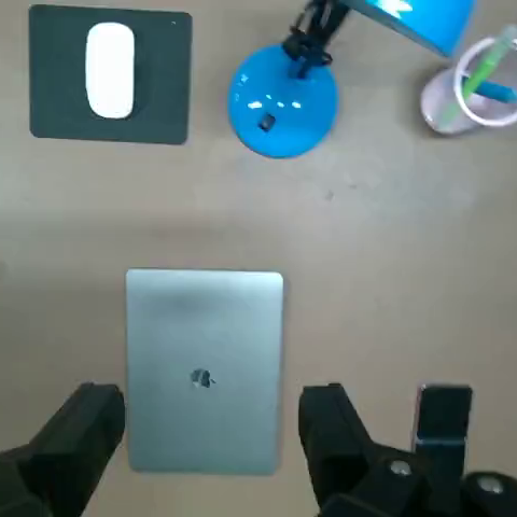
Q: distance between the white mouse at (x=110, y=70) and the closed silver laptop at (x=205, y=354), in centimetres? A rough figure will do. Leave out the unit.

39

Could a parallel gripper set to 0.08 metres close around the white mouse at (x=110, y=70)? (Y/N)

Y

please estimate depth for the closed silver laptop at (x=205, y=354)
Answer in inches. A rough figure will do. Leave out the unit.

23

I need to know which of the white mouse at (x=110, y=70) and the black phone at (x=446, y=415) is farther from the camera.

black phone

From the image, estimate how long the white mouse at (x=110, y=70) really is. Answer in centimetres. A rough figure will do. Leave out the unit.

11

